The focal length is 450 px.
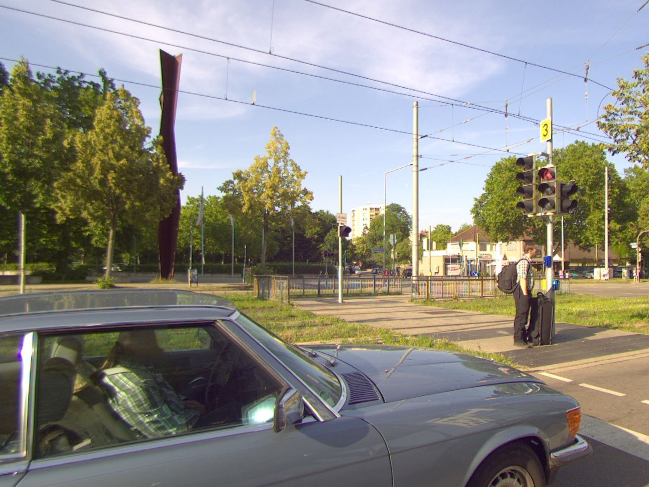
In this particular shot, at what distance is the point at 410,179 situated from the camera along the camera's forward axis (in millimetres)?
21576

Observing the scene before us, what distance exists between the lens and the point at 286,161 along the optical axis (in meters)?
33.7

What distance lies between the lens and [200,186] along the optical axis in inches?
2094

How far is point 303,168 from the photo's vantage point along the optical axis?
3218 cm

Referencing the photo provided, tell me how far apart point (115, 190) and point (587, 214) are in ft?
154

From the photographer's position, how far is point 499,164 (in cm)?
5243

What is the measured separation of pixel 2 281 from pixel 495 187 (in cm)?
4736

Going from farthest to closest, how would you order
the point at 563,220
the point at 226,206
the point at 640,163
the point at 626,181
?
the point at 626,181 → the point at 563,220 → the point at 226,206 → the point at 640,163

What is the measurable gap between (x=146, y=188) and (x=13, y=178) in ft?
57.6

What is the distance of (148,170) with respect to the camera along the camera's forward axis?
2768 centimetres

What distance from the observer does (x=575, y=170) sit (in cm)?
4920

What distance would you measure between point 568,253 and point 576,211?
28.6 m

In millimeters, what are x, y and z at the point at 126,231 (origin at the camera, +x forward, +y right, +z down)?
(40824, -17162, -974)

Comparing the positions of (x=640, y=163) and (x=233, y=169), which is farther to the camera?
(x=233, y=169)

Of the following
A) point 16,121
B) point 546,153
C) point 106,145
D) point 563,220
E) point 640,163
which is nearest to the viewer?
point 546,153

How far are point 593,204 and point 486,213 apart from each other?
516 inches

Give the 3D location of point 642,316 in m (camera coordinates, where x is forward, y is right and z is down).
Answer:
(9.85, 7.47, 1.65)

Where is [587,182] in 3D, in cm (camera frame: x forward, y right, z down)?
(5050, 3116, -693)

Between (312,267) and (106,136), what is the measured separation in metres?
30.4

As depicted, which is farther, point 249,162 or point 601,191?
point 601,191

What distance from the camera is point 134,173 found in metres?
26.4

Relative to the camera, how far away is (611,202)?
5783 cm

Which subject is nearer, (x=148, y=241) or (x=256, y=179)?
(x=256, y=179)
